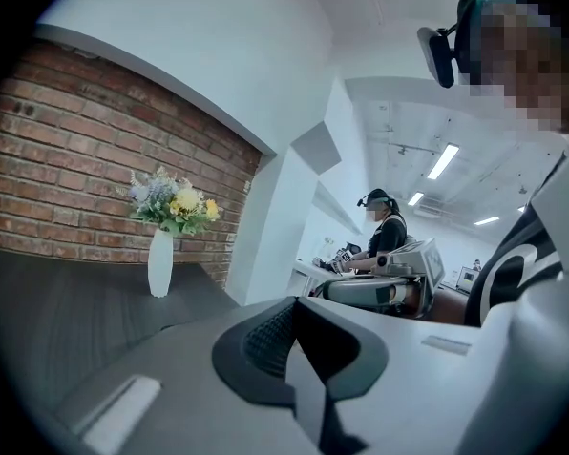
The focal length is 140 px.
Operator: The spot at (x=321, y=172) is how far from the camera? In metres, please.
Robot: I'd say 0.981m.
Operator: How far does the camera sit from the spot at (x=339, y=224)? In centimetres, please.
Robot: The spot at (x=339, y=224) sits about 245.5cm away.
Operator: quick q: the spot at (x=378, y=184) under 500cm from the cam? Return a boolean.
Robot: true
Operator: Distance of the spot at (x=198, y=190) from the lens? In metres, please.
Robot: About 0.587m.
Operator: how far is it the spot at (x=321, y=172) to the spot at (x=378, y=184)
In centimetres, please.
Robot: I get 379.0cm.
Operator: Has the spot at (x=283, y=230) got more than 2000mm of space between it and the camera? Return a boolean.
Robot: false
